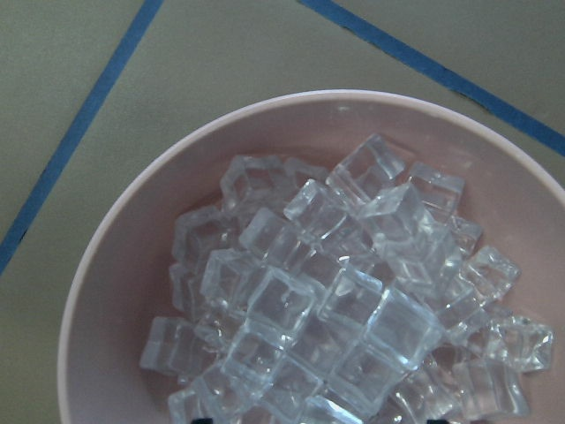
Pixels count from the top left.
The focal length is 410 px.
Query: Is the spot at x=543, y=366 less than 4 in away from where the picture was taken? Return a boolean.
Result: false
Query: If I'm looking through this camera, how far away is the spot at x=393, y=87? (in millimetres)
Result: 237 mm
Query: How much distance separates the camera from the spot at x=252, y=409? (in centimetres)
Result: 18.9 cm
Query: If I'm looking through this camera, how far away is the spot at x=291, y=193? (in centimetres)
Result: 18.3 cm
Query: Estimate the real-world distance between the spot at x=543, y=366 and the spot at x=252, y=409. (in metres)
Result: 0.128 m
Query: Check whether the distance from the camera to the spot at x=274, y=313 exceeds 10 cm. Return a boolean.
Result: true
